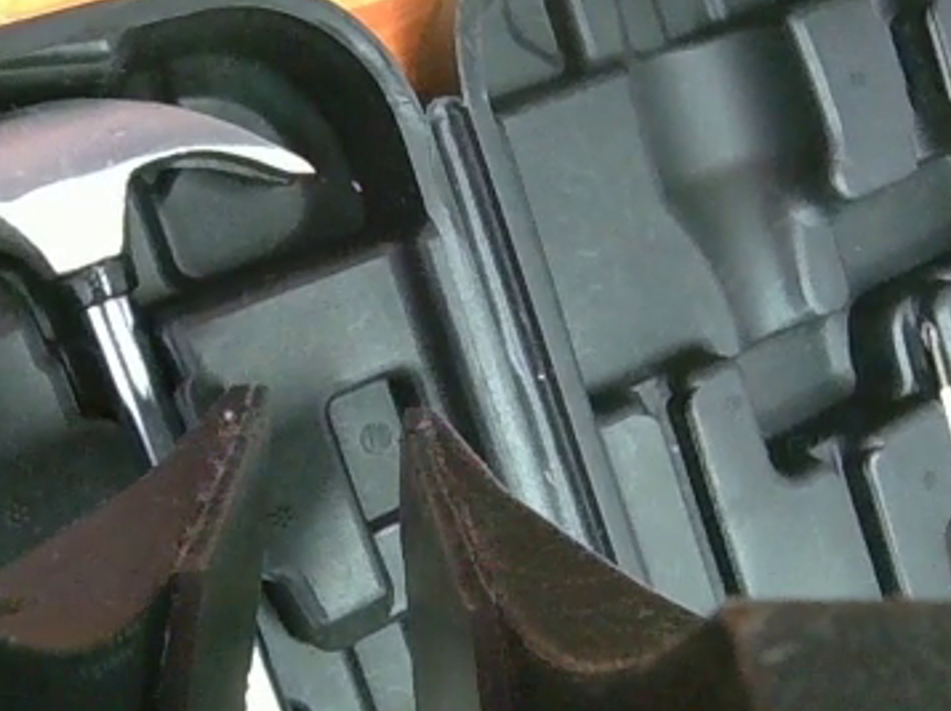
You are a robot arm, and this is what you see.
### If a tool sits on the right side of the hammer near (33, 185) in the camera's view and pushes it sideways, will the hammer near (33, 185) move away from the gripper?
Yes

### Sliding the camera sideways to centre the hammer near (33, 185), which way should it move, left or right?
Left

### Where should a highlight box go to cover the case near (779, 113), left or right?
Right

